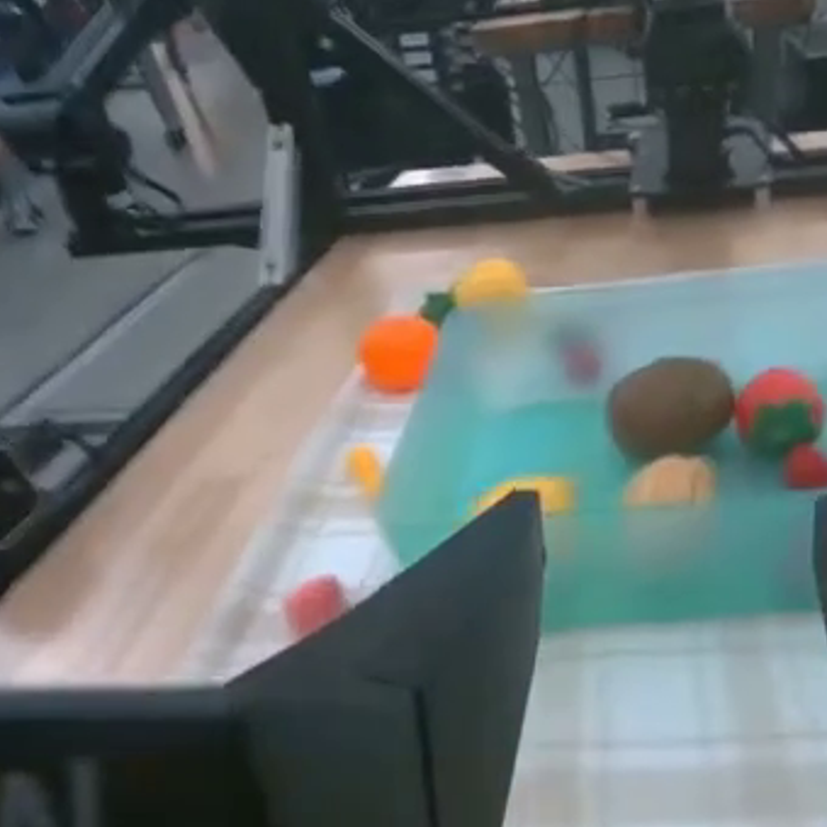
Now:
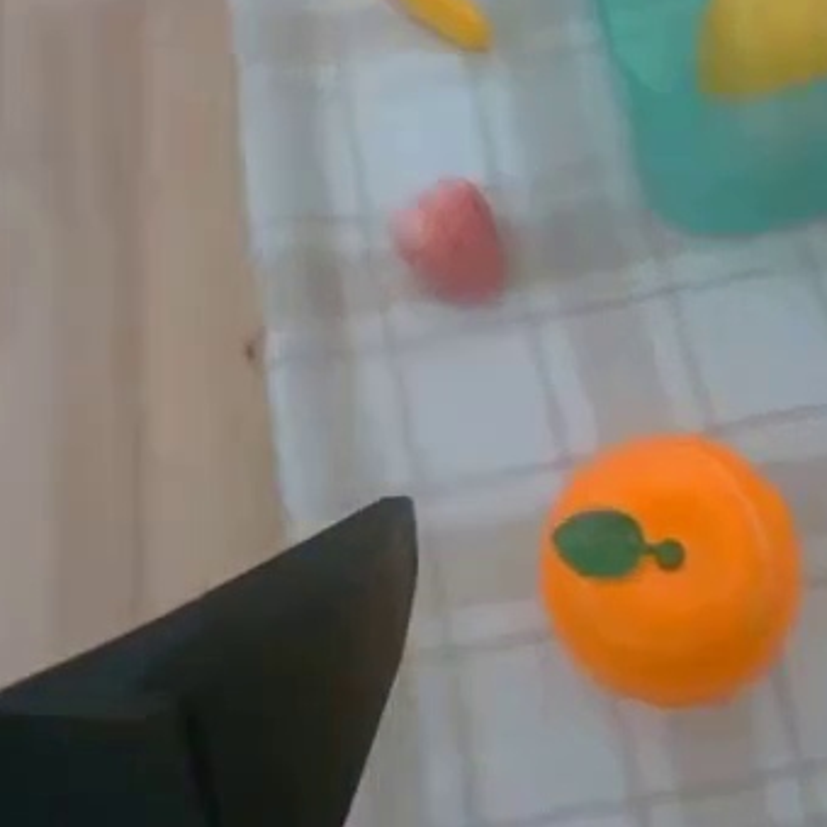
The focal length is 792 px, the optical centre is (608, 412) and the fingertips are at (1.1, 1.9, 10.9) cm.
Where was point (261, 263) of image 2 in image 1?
[216, 607]
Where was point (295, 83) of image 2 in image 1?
[290, 524]
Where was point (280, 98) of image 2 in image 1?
[279, 530]
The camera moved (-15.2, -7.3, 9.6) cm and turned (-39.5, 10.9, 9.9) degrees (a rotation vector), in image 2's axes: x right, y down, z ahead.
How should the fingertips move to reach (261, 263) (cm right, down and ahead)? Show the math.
Match in image 1: (216, 607)
Lens distortion: small
Corrected for the turn = (216, 607) rotated by (39.5, -10.9, -9.9) degrees = (-27, 119)
Shift in x = -27 - 261 = -288 px
Pixels from centre = -27 - 608 = -635 px
Depth = (focal length * move right - pixels from centre * move ahead) / shift = (792 * (-15.2) - (-635) * 9.6) / (-288) = (-12038.4 - (-6096)) / (-288) = -5942.4 / (-288) = 20.6 cm
Right of the camera = (x - centre x) * depth / focal length = (261 - 608) * 20.6 / 792 = -9.0 cm
Down from the camera = (y - centre y) * depth / focal length = (263 - 412) * 20.6 / 792 = -3.9 cm
From the fingertips = (right, down, depth) - fingertips = (-9.0, -3.9, 20.6) - (1.1, 1.9, 10.9) = (-10.1, -5.8, 9.7) cm
Between the fingers? no
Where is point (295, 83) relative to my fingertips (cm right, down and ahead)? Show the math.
Match in image 1: (290, 524)
Lens distortion: small
Corrected for the turn = (290, 524) rotated by (39.5, -10.9, -9.9) degrees = (8, -1)
Shift in x = 8 - 295 = -287 px
Pixels from centre = 8 - 608 = -600 px
Depth = (focal length * move right - pixels from centre * move ahead) / shift = (792 * (-15.2) - (-600) * 9.6) / (-287) = (-12038.4 - (-5760)) / (-287) = -6278.4 / (-287) = 21.9 cm
Right of the camera ~ -8.8 cm
Down from the camera ~ -9.2 cm
From the fingertips = (right, down, depth) - fingertips = (-8.8, -9.2, 21.9) - (1.1, 1.9, 10.9) = (-9.9, -11.1, 11.0) cm
Between the fingers? no
